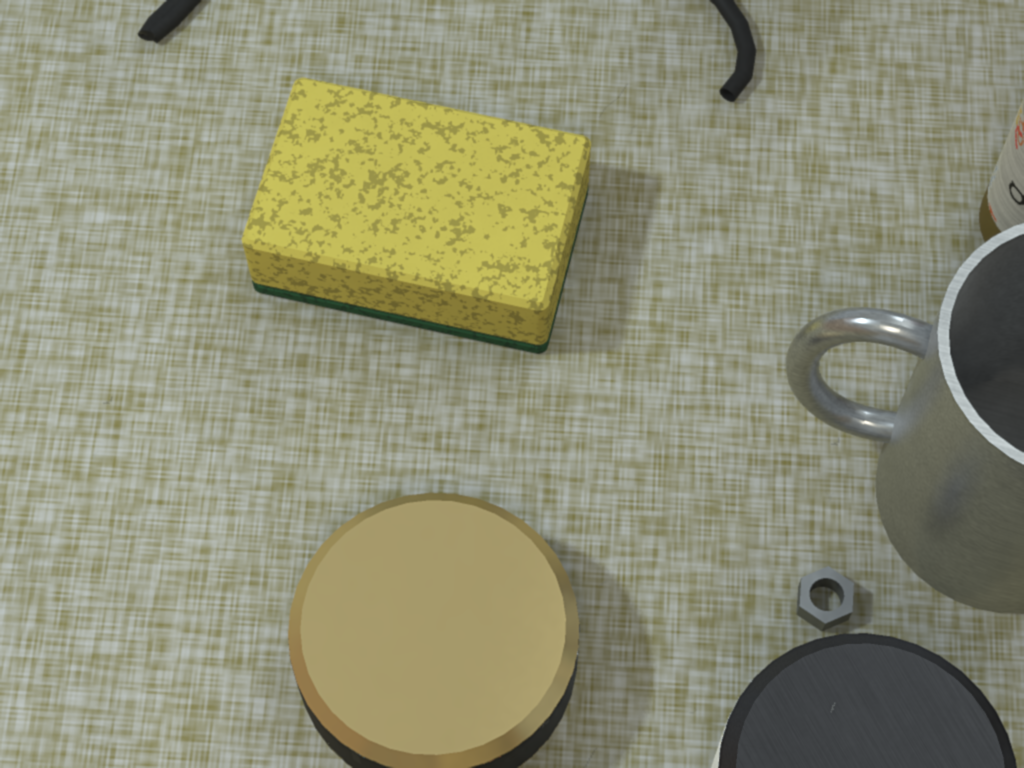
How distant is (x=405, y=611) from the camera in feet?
1.99

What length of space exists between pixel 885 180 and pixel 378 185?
0.569 ft

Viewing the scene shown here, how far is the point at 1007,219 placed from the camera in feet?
2.21

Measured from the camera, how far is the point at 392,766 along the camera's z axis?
0.59 meters

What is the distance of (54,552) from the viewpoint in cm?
65.3

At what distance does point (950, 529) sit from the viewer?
60.7cm

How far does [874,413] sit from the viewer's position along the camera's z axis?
639mm

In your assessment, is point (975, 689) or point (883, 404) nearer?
point (975, 689)

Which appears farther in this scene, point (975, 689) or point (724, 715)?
point (724, 715)

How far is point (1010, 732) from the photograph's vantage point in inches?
24.73

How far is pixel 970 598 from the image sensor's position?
25.15 inches

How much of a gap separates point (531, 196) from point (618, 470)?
91mm

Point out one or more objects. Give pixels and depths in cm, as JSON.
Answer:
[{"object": "mug", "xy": [937, 433], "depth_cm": 57.7}, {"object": "sponge", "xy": [418, 214], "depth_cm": 66.2}]

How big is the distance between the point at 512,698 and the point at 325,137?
0.641 feet

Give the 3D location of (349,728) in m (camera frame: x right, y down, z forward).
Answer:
(-0.046, 0.098, 0.594)

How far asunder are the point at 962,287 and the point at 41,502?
0.29m

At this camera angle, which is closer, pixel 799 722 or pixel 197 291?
pixel 799 722

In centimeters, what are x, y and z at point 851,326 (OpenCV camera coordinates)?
(9.5, -1.6, 58.4)
